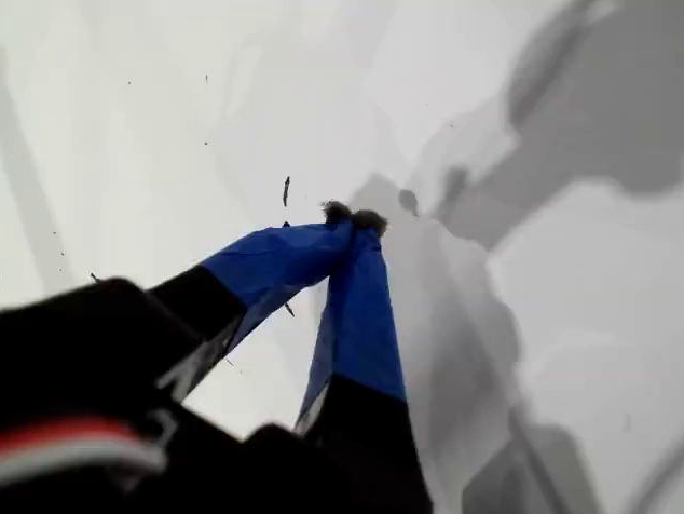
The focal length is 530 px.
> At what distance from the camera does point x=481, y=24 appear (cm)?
14.5
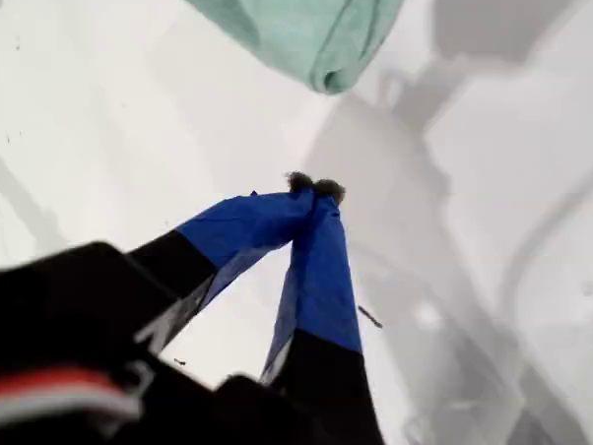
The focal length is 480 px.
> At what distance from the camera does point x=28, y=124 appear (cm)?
38.3
